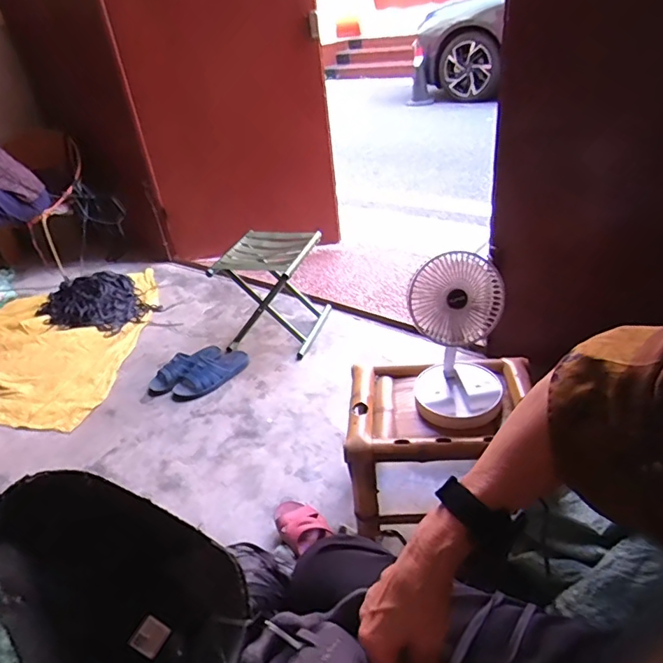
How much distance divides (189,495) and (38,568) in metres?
0.799

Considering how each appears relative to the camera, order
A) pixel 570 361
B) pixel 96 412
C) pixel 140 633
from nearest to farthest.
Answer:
pixel 570 361
pixel 140 633
pixel 96 412

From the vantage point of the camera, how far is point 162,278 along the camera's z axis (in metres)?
2.220

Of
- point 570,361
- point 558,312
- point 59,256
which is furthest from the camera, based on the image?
point 59,256

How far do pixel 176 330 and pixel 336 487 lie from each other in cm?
93.8

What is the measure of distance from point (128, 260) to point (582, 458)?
7.663ft

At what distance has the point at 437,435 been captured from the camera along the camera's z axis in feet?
3.000

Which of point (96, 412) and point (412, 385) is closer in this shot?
point (412, 385)

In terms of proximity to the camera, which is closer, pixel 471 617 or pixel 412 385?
pixel 471 617

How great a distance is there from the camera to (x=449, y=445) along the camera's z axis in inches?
34.44

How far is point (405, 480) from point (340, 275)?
1119 mm

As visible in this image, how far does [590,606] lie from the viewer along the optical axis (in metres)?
0.723

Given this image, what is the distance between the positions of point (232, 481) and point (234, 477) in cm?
1.5

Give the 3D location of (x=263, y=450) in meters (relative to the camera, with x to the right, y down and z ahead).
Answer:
(-0.170, 0.296, 1.258)

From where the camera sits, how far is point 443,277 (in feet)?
2.784

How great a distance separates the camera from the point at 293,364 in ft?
5.089

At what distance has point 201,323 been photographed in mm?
1830

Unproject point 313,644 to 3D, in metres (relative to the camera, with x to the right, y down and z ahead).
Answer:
(-0.015, 0.255, 0.411)

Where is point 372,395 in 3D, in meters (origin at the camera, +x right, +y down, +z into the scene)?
(0.082, 0.128, 1.008)

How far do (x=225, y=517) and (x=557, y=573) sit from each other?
663 mm

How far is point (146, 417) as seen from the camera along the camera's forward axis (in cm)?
142.6

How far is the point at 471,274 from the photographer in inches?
33.57

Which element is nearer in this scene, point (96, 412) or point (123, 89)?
point (96, 412)
